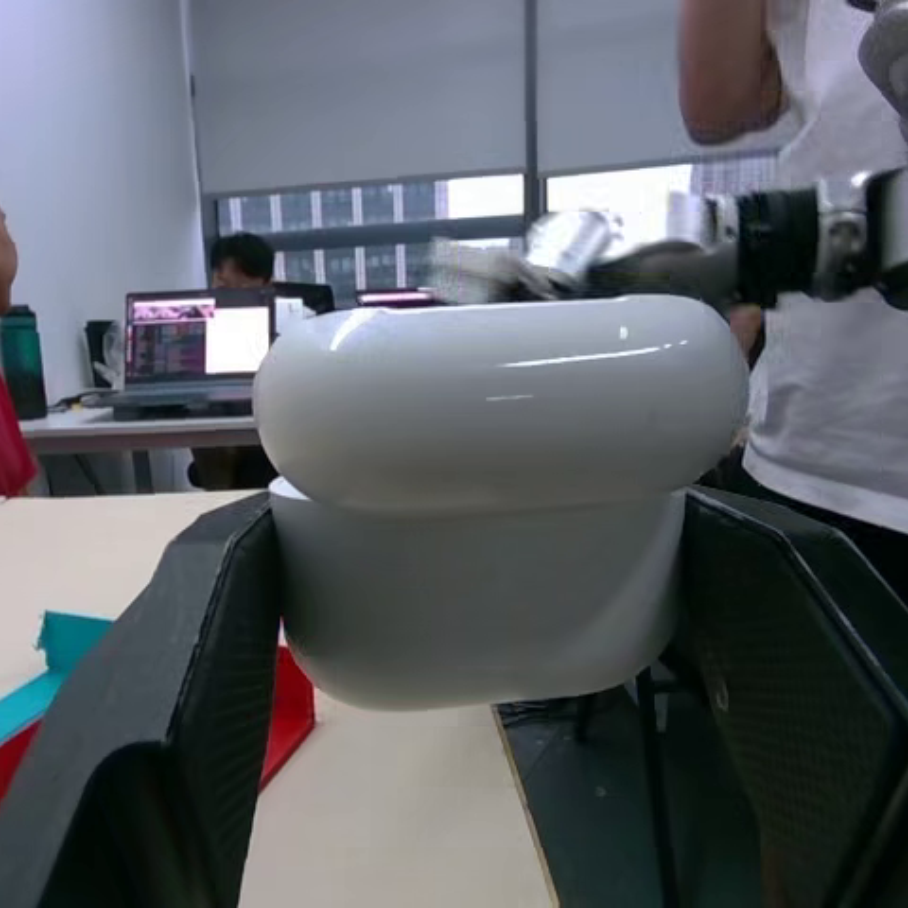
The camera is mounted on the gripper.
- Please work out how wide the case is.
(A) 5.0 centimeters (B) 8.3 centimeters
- (A) 5.0 centimeters
